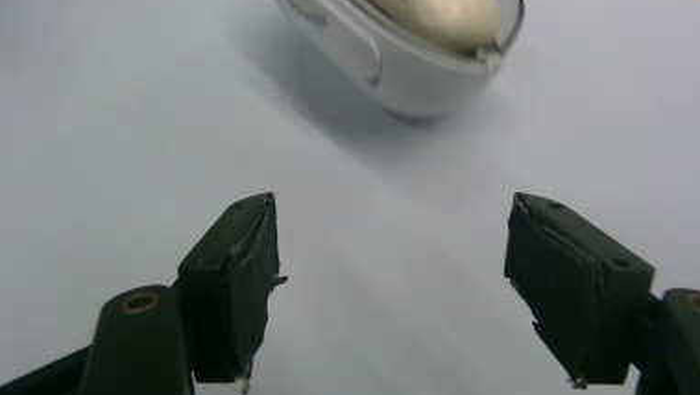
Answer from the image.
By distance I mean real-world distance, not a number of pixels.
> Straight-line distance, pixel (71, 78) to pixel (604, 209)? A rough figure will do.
28 cm
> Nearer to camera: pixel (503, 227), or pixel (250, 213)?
pixel (250, 213)
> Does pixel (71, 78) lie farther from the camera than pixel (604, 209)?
yes
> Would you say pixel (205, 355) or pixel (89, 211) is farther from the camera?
pixel (89, 211)
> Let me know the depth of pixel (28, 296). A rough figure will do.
17 cm
